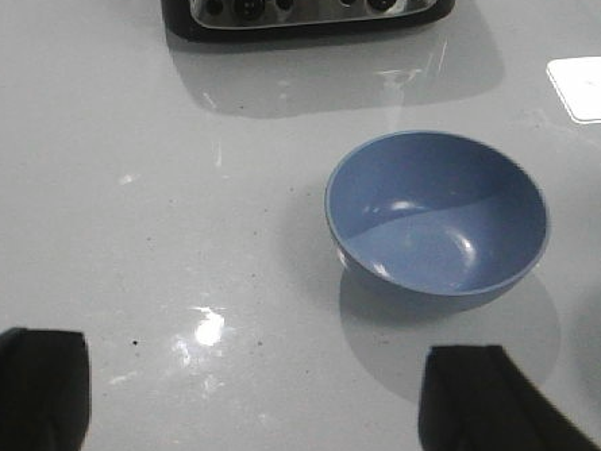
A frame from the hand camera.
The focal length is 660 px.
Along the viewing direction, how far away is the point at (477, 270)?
Somewhere near 439 millimetres.
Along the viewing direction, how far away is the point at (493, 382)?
Somewhere near 99 millimetres.
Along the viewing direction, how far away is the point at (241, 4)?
Somewhere near 568 millimetres.
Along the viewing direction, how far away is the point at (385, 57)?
Somewhere near 597 millimetres.
